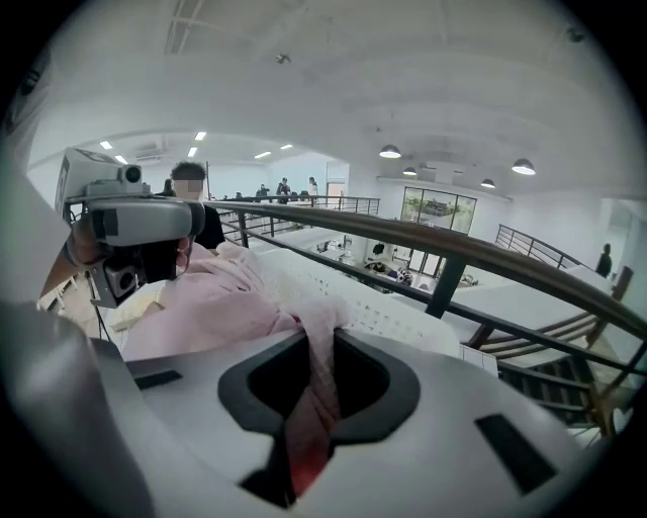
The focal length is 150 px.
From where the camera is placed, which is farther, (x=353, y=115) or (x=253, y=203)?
(x=353, y=115)

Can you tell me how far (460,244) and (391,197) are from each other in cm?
663.6

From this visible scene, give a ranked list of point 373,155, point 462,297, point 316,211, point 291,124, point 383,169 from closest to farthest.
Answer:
point 316,211 → point 462,297 → point 291,124 → point 373,155 → point 383,169

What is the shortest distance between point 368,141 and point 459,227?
16.433 ft

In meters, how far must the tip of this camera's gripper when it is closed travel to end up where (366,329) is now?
0.153

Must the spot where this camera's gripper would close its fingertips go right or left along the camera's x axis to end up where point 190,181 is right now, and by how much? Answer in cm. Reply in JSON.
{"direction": "left", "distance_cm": 79.5}

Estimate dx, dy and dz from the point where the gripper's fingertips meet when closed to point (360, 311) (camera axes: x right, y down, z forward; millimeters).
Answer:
(64, 37, 124)

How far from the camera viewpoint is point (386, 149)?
2.849 m

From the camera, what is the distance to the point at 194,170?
2.178 feet

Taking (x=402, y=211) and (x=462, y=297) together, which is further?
(x=402, y=211)

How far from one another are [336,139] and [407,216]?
470.6 centimetres

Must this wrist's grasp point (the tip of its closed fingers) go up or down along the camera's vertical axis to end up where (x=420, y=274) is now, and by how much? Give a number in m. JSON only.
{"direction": "down", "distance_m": 0.904}

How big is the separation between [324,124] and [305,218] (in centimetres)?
368.0

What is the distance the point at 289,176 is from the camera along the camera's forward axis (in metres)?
5.432

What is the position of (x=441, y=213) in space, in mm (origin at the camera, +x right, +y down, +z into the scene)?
(5011, -1767, 5468)

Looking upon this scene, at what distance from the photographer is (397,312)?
194 millimetres

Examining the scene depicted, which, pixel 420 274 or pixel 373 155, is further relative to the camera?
pixel 420 274

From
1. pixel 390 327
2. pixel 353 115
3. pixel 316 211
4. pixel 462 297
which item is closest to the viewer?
pixel 390 327

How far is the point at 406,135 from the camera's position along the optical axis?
3.630 m

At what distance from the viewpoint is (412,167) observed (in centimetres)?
497.6

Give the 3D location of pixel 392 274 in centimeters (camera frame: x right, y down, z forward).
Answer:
(278.5, 80.6, 587.6)

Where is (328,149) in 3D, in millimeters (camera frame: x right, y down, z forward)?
(84, -2725, 3442)

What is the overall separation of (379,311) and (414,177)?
6.923m

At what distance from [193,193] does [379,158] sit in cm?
637.8

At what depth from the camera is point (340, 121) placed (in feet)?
10.299

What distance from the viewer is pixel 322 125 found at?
2.927 metres

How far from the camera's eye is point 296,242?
325.3cm
